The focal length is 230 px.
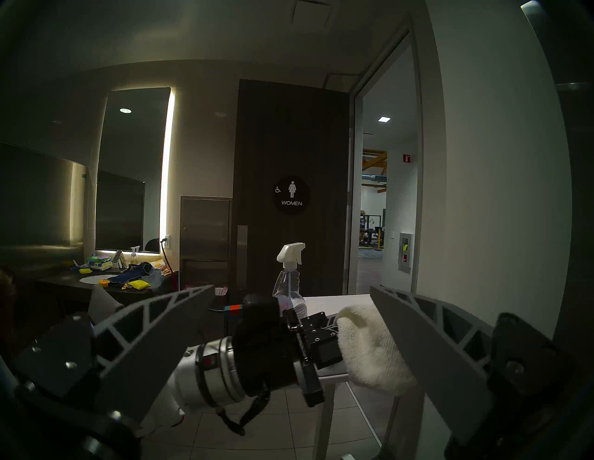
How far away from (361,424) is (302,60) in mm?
2601

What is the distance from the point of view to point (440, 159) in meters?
0.83

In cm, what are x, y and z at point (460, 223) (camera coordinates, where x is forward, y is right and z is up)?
(43.2, 34.7, 0.9)

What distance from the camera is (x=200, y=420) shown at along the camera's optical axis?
1288mm

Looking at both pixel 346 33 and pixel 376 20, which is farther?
pixel 346 33

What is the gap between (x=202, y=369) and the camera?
0.716ft

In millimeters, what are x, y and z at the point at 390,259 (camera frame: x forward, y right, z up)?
(3906, 1728, -559)

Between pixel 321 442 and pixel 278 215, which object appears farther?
pixel 278 215

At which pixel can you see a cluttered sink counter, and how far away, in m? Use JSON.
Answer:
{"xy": [112, 279], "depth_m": 1.348}

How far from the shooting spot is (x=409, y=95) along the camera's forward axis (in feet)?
6.75

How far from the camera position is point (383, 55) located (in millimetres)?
1253

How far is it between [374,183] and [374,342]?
4.76m

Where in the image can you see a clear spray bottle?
[288, 279]

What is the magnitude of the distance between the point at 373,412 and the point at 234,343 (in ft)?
5.87

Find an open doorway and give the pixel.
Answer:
[382,209]

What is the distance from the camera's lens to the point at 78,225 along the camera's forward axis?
5.748 ft

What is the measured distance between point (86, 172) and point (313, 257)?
2171 millimetres

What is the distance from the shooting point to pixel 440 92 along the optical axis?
801 millimetres

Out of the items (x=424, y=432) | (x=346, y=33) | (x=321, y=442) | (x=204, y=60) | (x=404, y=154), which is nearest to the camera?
(x=424, y=432)

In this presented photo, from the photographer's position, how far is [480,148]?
14.88 inches
